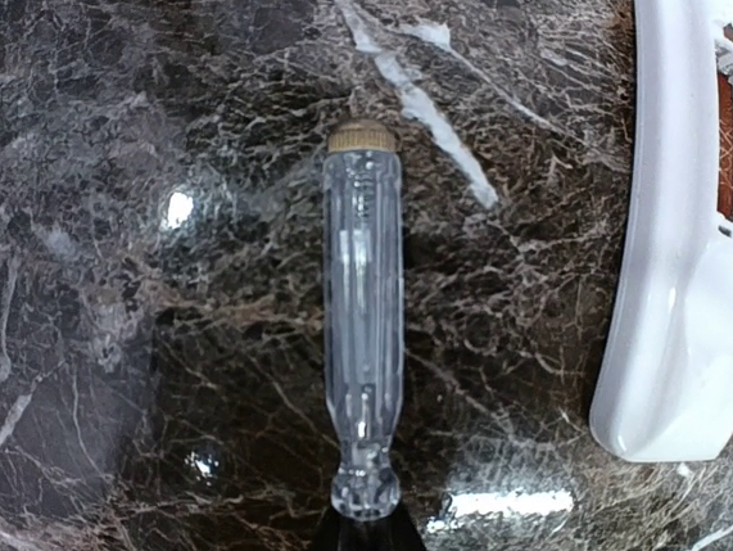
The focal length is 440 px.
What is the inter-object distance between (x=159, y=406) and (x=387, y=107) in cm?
8.3

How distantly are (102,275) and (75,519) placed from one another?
0.224 ft

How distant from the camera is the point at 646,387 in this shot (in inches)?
3.17

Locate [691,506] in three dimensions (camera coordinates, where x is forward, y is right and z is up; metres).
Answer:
(0.103, 0.108, -0.075)

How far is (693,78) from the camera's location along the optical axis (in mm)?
78

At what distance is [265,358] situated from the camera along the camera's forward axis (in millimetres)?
90

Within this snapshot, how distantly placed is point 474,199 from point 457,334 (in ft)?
0.096

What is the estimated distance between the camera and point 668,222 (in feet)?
0.263

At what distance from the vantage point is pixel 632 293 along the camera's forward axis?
8.7 cm

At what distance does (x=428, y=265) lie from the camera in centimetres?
9.2

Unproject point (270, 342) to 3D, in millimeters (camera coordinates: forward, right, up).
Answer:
(90, -20, -14)

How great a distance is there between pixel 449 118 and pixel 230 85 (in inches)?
1.91

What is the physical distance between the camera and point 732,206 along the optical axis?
8.3 centimetres

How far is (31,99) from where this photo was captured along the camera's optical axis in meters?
0.082

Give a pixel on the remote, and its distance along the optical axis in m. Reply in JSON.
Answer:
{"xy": [688, 234], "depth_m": 0.078}
